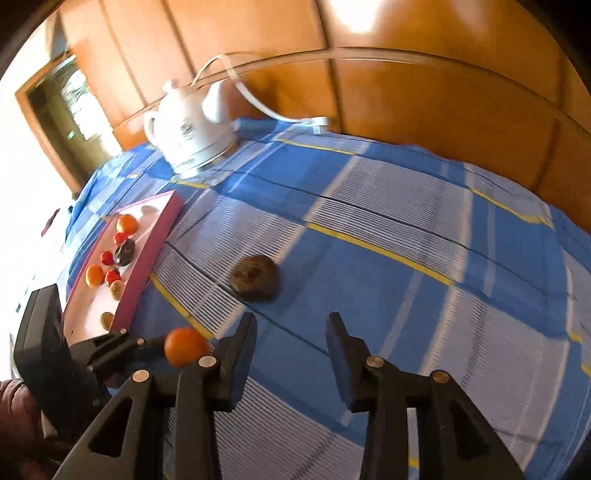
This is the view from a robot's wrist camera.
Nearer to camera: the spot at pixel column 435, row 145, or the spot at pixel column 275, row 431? The spot at pixel column 275, row 431
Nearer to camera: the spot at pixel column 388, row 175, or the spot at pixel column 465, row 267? The spot at pixel column 465, row 267
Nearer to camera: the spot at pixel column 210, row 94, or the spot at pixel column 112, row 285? The spot at pixel column 112, row 285
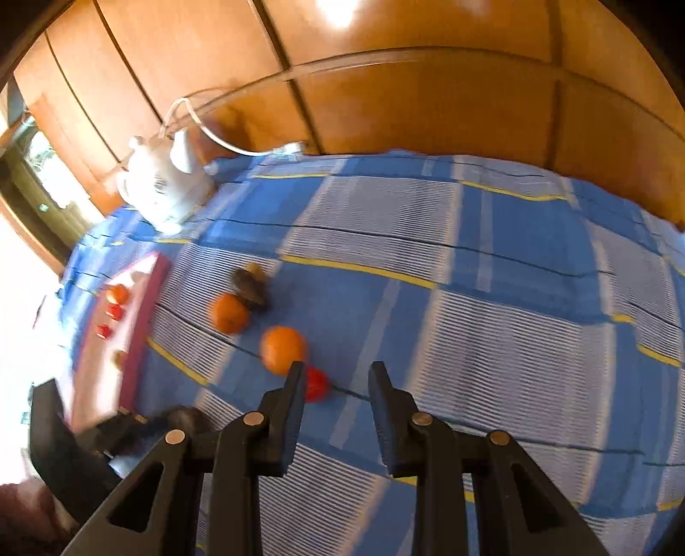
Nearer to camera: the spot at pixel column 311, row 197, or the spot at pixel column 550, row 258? The spot at pixel column 550, row 258
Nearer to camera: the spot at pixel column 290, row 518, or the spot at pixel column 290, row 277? The spot at pixel column 290, row 518
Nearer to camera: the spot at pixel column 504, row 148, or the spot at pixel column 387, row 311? The spot at pixel column 387, row 311
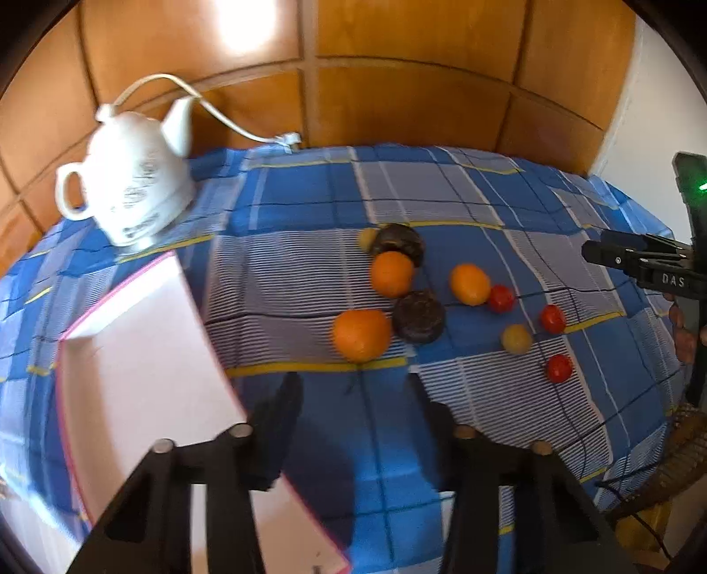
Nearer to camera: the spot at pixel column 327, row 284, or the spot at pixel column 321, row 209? The spot at pixel column 327, row 284
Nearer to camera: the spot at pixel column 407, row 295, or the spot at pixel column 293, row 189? The spot at pixel column 407, row 295
